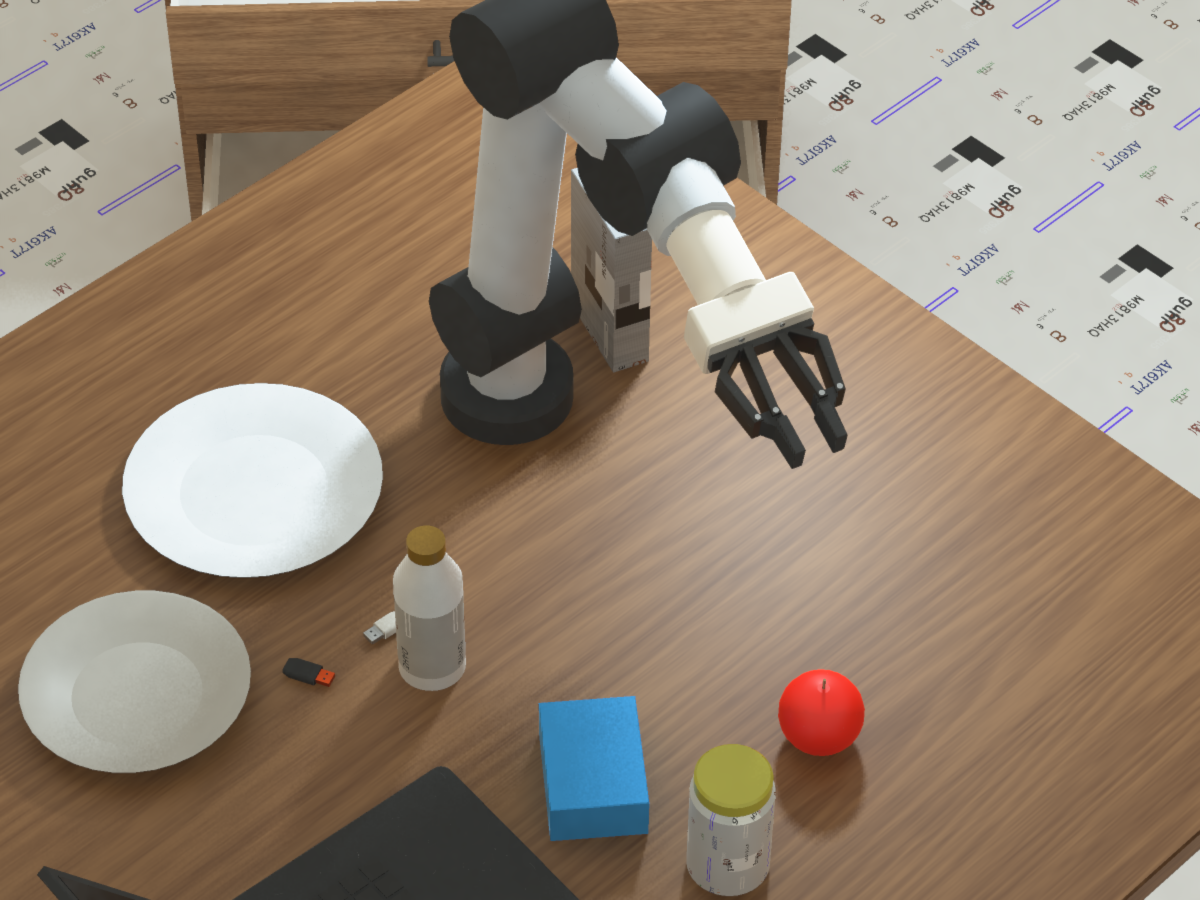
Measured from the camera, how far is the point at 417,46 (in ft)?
11.083

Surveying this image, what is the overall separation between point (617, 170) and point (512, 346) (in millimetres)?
255

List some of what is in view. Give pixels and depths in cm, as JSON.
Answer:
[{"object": "jar", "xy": [730, 820], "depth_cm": 234.5}, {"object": "plug", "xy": [381, 628], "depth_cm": 257.9}]

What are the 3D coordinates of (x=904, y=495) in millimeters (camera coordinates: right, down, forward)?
(257, 38, 2693)

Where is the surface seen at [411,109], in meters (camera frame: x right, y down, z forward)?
(-0.178, -0.322, 3.015)

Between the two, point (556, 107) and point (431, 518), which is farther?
point (431, 518)

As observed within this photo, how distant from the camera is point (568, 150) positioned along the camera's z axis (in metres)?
2.978

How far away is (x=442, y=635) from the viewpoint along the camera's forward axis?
250.1 cm

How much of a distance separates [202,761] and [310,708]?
9.7 cm

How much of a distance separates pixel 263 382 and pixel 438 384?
15.2cm

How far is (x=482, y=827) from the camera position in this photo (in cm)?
244.6

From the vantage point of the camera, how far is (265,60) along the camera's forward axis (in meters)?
3.383

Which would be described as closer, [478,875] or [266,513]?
[478,875]

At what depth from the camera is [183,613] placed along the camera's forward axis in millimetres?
2579

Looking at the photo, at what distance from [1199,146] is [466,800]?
1.958 meters

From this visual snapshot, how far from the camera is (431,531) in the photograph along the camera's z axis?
8.072ft

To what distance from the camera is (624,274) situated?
2702 millimetres
